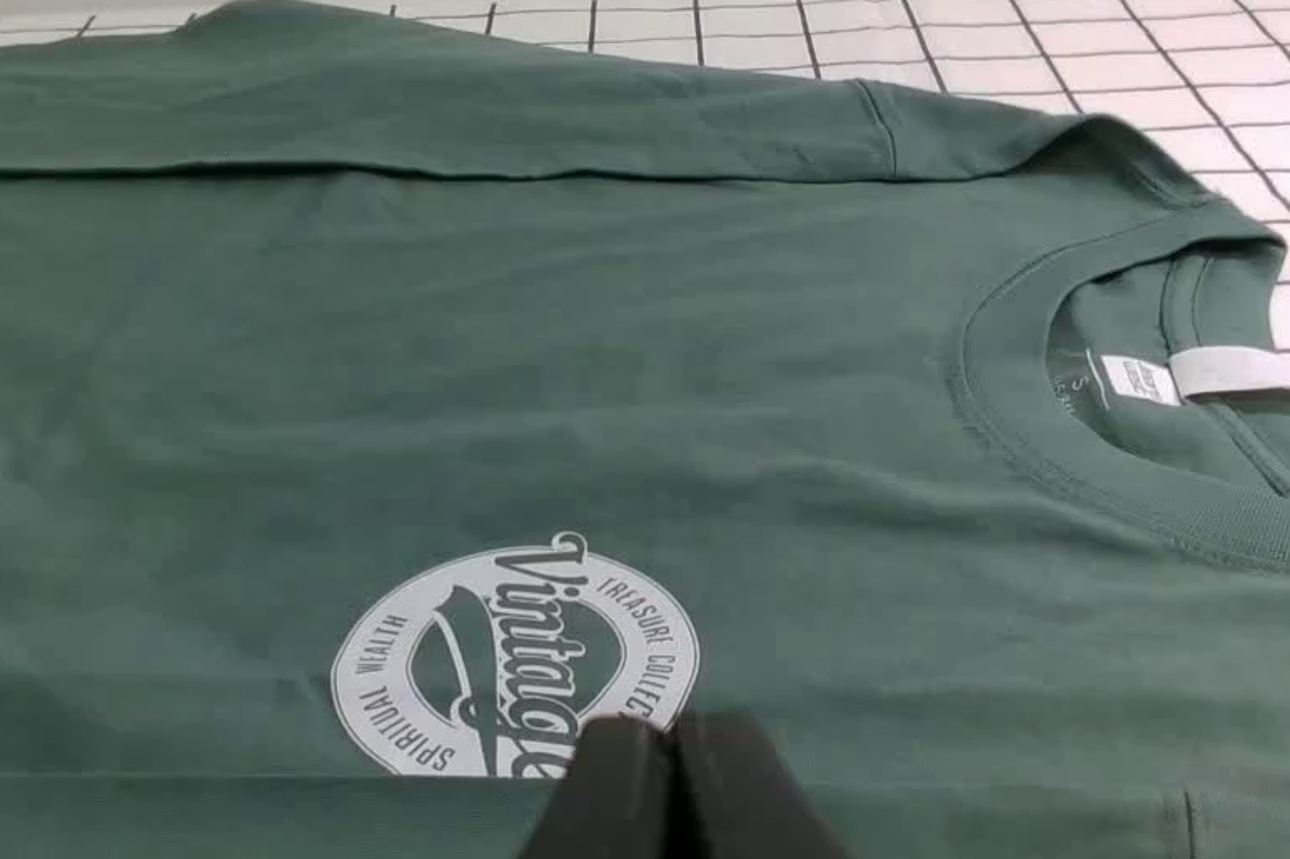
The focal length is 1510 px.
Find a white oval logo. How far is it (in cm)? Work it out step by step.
Pixel: (518, 661)
Edge pixels: (354, 739), (666, 591)
Span in the image = √((666 − 354)² + (739 − 591)²) = 345 px
True span ≈ 7.8 cm
Distance from the camera = focal length × true span ÷ span in the image = 1510 × 7.8 ÷ 345 = 34.1 cm
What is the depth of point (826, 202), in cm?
50.4
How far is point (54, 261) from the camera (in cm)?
48.7
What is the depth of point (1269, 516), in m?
0.358
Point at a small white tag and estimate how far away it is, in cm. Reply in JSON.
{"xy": [1137, 382], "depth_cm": 40.8}
